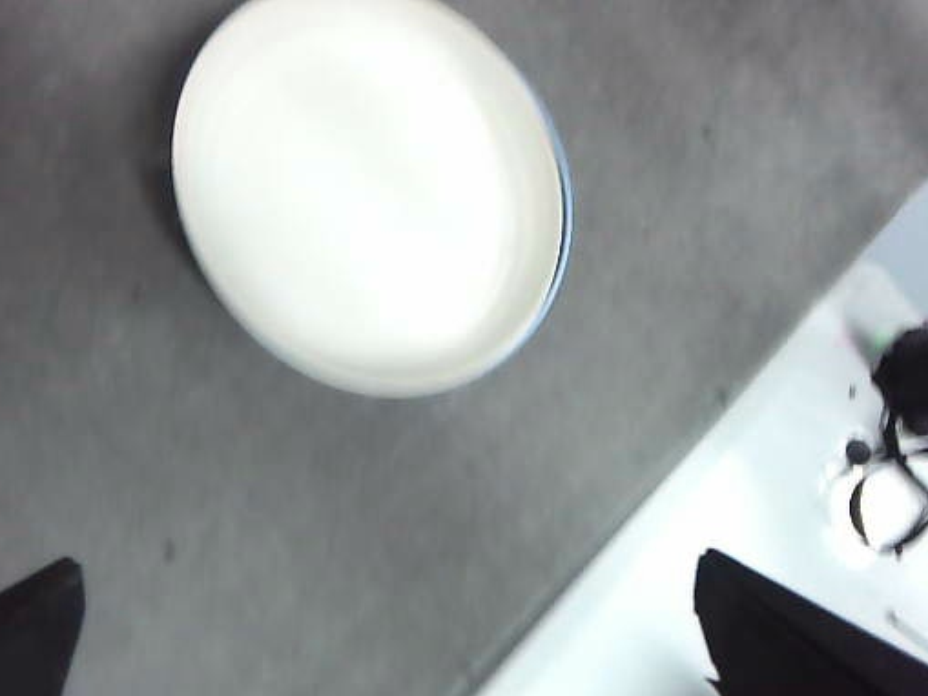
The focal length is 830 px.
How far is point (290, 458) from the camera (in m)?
0.402
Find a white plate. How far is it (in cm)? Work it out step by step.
Position in the image: (372, 184)
Edge pixels: (215, 32), (523, 340)
Size in pixels = sqrt((523 - 215)**2 + (340 - 32)**2) = 436 px
True size ~ 20.9 cm
Distance = focal length * true size / size in pixels = 830 * 20.9 / 436 = 39.8 cm
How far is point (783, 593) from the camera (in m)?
0.105
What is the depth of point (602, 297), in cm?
47.0
